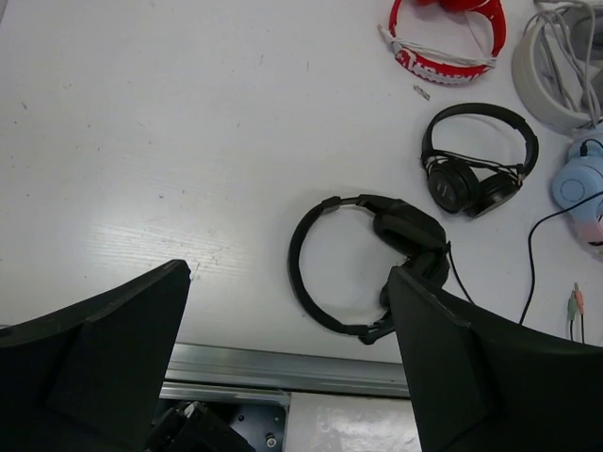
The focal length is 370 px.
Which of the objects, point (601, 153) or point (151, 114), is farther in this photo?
point (601, 153)

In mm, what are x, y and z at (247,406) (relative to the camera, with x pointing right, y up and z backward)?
(-61, -198, -411)

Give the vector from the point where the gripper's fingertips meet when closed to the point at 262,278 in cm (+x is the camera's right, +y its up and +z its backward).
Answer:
(-4.1, -4.2, -29.3)

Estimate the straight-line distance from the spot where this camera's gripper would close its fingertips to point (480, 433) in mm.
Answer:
89

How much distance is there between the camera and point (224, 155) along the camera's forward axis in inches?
18.02

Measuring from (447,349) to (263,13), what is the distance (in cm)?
53.6

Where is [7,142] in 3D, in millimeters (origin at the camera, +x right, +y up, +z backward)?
(-324, 95, -402)

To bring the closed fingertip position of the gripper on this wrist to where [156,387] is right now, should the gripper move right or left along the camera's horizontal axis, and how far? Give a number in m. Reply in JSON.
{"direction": "left", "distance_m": 0.042}

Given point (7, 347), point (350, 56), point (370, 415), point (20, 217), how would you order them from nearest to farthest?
point (7, 347)
point (20, 217)
point (370, 415)
point (350, 56)

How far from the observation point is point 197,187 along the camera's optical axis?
0.443 metres

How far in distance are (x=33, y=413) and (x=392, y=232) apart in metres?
0.426

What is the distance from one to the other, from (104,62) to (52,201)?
0.179 m

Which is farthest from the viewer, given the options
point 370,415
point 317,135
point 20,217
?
point 317,135

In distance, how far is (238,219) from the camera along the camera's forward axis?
0.448 m

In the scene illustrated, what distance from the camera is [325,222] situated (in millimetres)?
473

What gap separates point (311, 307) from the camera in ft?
1.408

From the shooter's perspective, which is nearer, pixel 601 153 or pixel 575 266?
pixel 601 153

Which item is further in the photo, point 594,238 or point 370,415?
point 594,238

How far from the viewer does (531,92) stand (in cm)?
56.0

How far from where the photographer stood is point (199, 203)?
0.440 metres

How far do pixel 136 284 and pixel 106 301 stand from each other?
16mm

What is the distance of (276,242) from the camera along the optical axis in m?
0.454

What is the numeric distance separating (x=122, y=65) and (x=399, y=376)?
513 millimetres

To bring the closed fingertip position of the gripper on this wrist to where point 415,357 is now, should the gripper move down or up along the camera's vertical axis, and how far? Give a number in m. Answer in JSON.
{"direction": "down", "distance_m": 0.023}

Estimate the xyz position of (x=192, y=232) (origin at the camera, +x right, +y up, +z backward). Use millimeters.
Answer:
(-127, -3, -433)

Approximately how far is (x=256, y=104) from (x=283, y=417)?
382 millimetres

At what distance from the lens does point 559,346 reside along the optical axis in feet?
0.222
